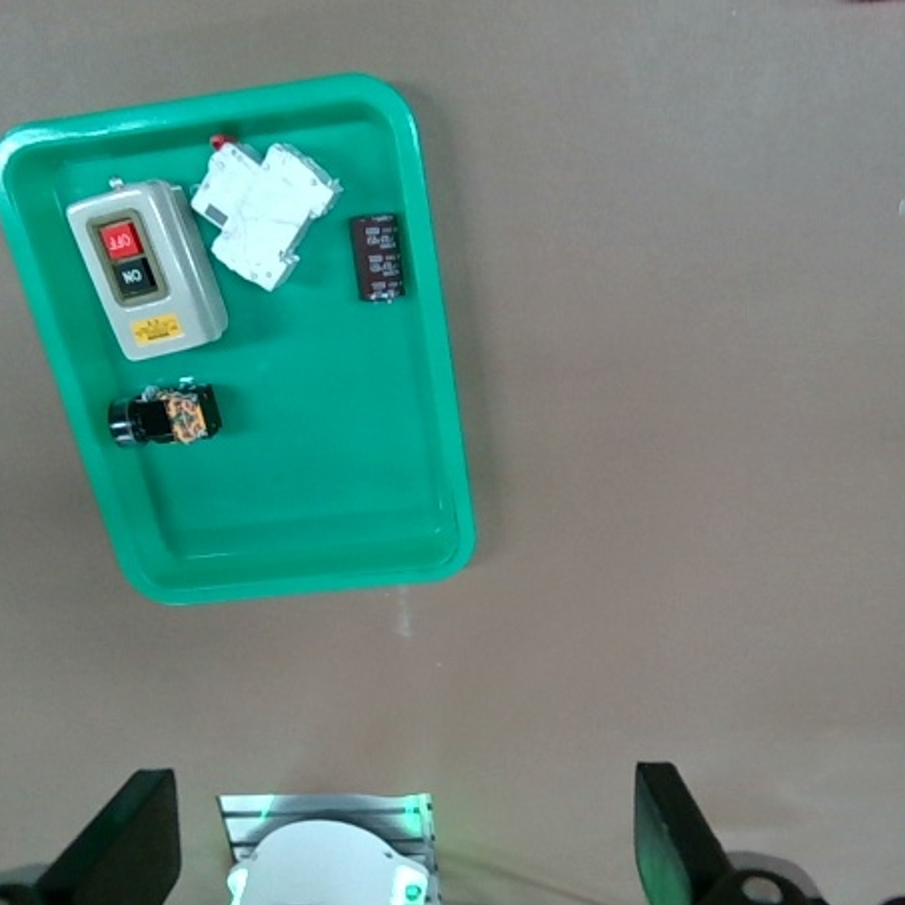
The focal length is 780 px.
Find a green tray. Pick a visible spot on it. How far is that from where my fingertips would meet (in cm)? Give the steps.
Where the fingertips would meet: pixel (411, 780), depth: about 16.4 cm
Green tray: pixel (416, 400), depth: about 53.6 cm
Forward = object depth - fingertip depth = 53.6 - 16.4 = 37.2 cm
Right of the fingertips: about -1.9 cm
Down from the fingertips: about -12.3 cm
Distance = sqrt(forward^2 + right^2 + down^2) = sqrt(37.2^2 + (-1.9)^2 + (-12.3)^2) = 39.2 cm
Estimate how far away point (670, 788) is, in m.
0.14
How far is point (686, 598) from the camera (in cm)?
59.7
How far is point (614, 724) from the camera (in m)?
0.65
